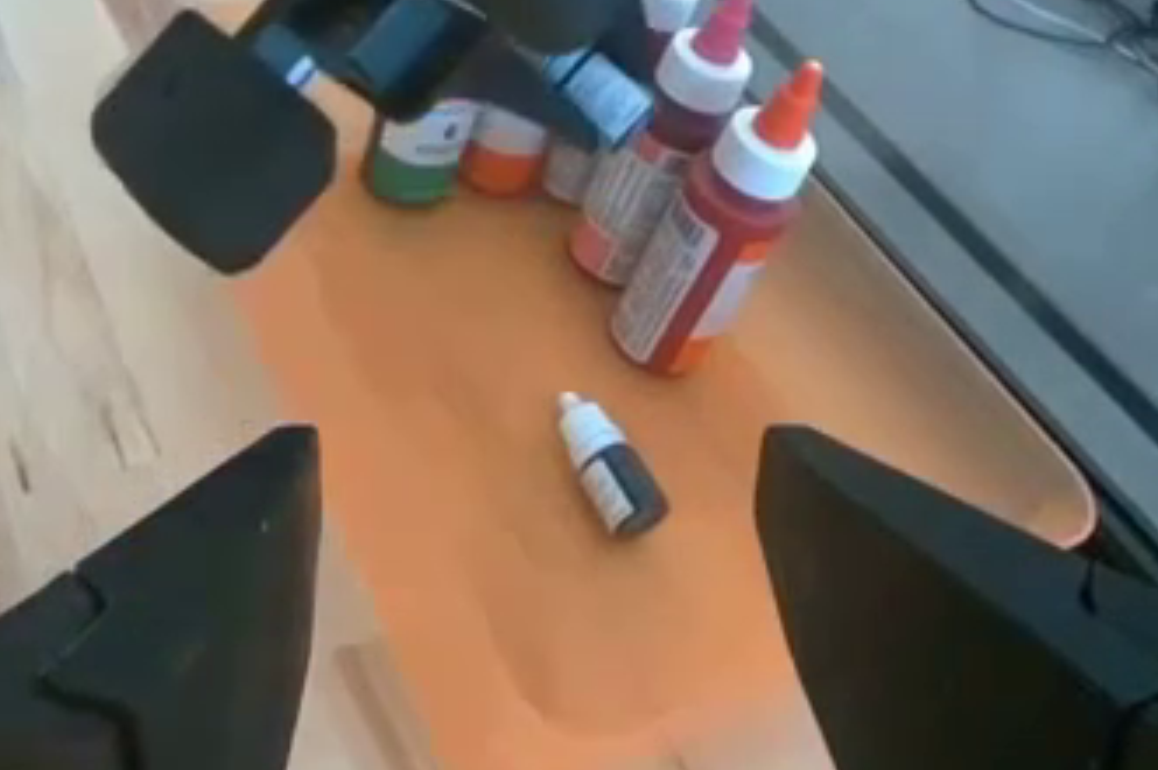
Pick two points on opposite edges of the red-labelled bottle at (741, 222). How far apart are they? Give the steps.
Physical size ≈ 3.1 cm
Endpoints: (683, 188), (774, 241)
Apparent size = sqrt((774 - 683)^2 + (241 - 188)^2) = 105 px
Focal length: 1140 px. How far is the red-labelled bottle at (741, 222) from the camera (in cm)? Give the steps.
Depth = focal length * physical size / apparent size = 1140 * 3.1 / 105 = 33.7 cm
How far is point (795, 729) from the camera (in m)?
0.31
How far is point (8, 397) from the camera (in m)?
0.33
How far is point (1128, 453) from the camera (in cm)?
167.4
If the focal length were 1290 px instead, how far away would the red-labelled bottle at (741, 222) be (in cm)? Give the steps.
Depth = focal length * physical size / apparent size = 1290 * 3.1 / 105 = 38.1 cm
